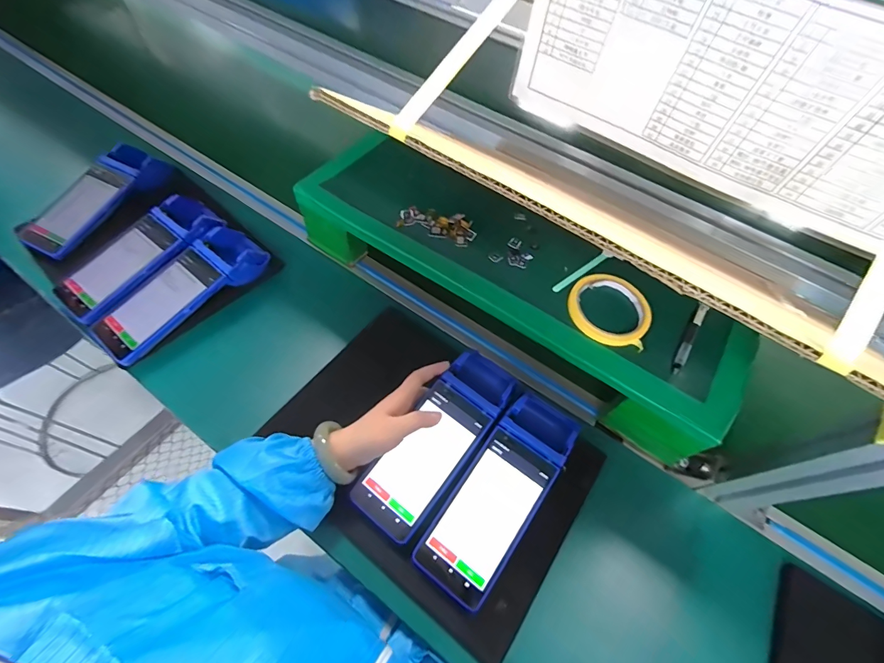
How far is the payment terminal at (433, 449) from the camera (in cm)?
44.3
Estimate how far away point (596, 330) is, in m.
0.458
